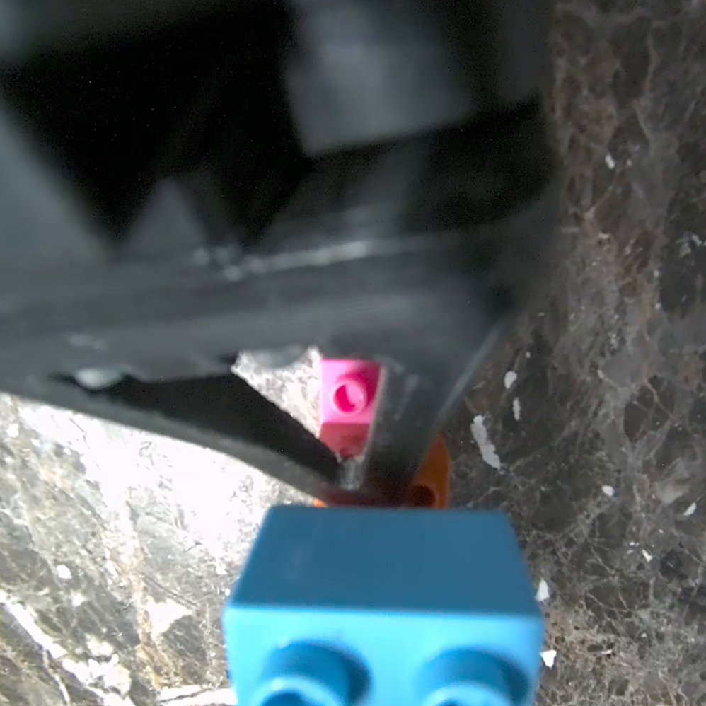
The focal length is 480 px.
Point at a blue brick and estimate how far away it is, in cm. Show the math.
Location: (382, 615)
Edges: (229, 664), (540, 664)
Size in pixels = 540 - 229 = 311 px
Physical size ≈ 3.2 cm
Distance = focal length × physical size / size in pixels = 480 × 3.2 / 311 = 4.9 cm
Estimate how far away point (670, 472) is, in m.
0.154
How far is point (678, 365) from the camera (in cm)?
14.3
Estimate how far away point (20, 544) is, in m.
0.159
